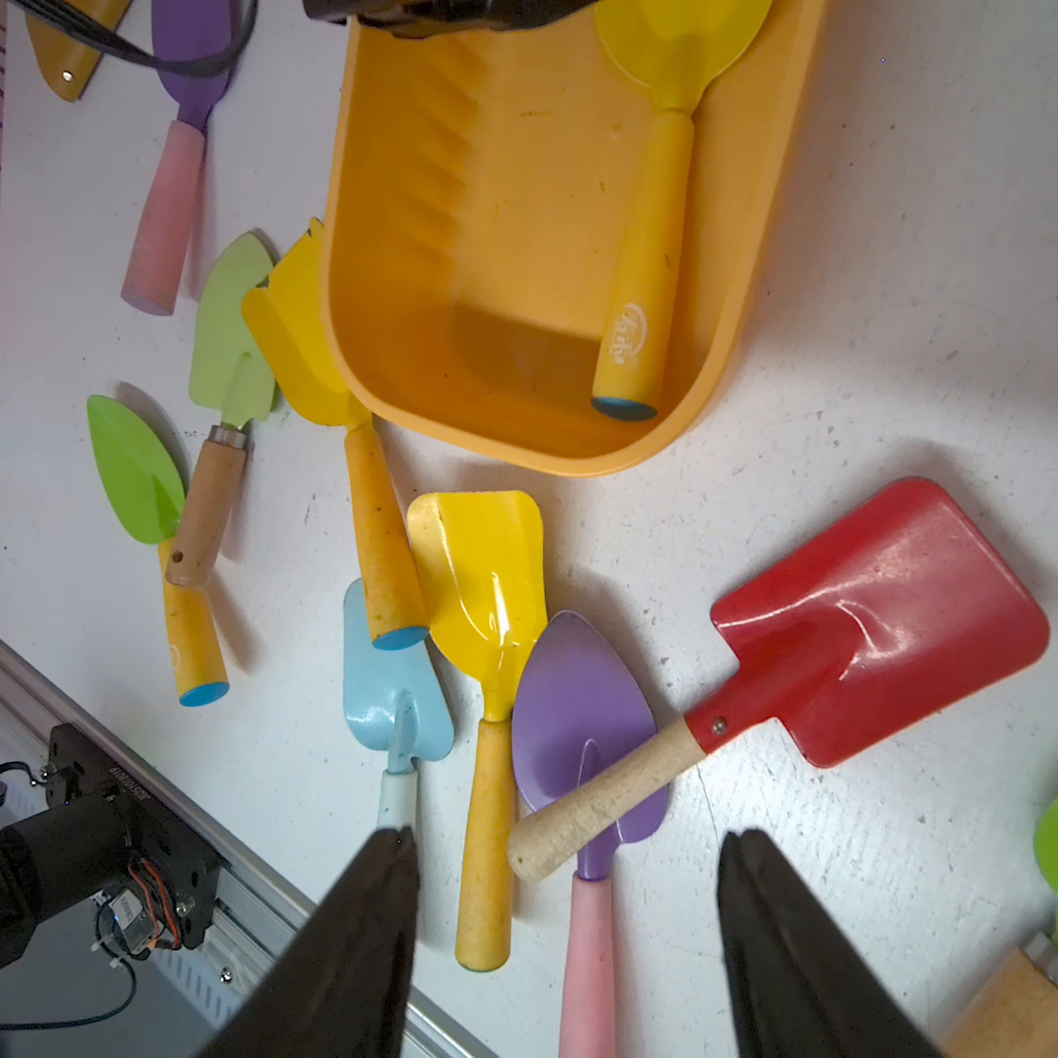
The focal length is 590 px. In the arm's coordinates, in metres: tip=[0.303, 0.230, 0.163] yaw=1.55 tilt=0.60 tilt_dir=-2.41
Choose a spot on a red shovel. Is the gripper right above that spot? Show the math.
Red shovel: pixel (893, 619)
Going straight down, the gripper lands at: (750, 654)
Gap right in the image ~ 0.049 m
Gap up in the image ~ 0.018 m
Image right, in the arm's axes = (cos(yaw), sin(yaw)) = (cos(1.55), sin(1.55)) = (0.021, 1.000)
Image up, in the arm's axes = (-sin(yaw), cos(yaw)) = (-1.000, 0.021)
Move = gap right * image right + gap up * image up = 0.049 * (0.021, 1.000) + 0.018 * (-1.000, 0.021) = (-0.017, 0.049) m
Goal = tip + move = (0.303, 0.230) + (-0.017, 0.049) = (0.286, 0.279) m
Distance to move = sqrt((-0.017)**2 + 0.049**2) = 0.052 m
Lined up (within 0.02 m)? 0.052 >= 0.02, so no
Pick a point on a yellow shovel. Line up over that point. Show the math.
Yellow shovel: pixel (476, 534)
Going straight down, the gripper lands at: (750, 654)
Gap right in the image ~ -0.120 m
Gap up in the image ~ 0.042 m
Image right, in the arm's axes = (cos(yaw), sin(yaw)) = (cos(1.55), sin(1.55)) = (0.021, 1.000)
Image up, in the arm's axes = (-sin(yaw), cos(yaw)) = (-1.000, 0.021)
Move = gap right * image right + gap up * image up = -0.120 * (0.021, 1.000) + 0.042 * (-1.000, 0.021) = (-0.045, -0.119) m
Goal = tip + move = (0.303, 0.230) + (-0.045, -0.119) = (0.258, 0.111) m
Distance to move = sqrt((-0.045)**2 + (-0.119)**2) = 0.127 m
Lined up before moving (within 0.02 m)? 0.127 >= 0.02, so no
